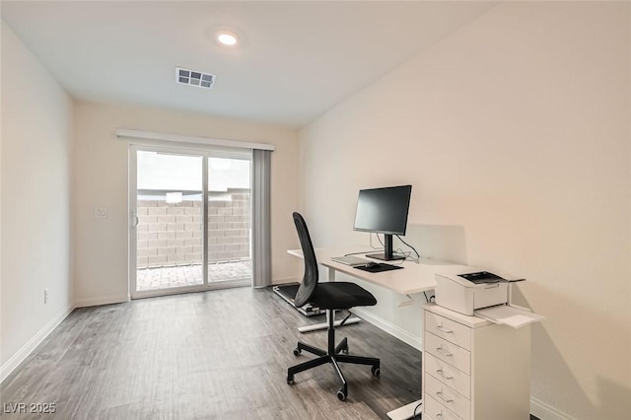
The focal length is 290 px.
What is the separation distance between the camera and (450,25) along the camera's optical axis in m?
1.99

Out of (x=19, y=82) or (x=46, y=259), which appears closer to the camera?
(x=19, y=82)

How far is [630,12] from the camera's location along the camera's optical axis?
50.2 inches

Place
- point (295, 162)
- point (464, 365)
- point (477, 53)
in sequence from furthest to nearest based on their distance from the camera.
point (295, 162), point (477, 53), point (464, 365)

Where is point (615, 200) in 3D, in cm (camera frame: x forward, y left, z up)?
(132, -136, 4)

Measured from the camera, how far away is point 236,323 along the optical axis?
2.89 m

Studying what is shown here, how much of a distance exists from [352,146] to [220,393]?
2517 millimetres

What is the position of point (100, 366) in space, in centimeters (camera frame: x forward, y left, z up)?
(210, 155, -113)

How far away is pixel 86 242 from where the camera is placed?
135 inches

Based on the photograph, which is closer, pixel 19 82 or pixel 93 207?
pixel 19 82

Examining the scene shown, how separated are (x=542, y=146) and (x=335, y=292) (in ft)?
4.92

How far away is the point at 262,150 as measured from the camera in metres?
4.30

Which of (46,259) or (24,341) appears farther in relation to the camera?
(46,259)

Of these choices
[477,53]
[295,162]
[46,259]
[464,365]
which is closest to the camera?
[464,365]

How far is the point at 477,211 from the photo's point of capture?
6.27 ft

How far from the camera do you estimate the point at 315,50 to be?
230 cm

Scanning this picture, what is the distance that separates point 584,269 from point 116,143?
4450 millimetres

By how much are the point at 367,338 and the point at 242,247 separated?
2412 mm

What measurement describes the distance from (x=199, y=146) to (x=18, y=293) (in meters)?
2.44

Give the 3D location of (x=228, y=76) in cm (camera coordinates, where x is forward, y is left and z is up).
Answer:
(275, 83, 126)

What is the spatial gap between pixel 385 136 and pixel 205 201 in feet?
8.62

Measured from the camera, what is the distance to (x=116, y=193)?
11.7ft

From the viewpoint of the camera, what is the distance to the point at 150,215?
12.5 feet
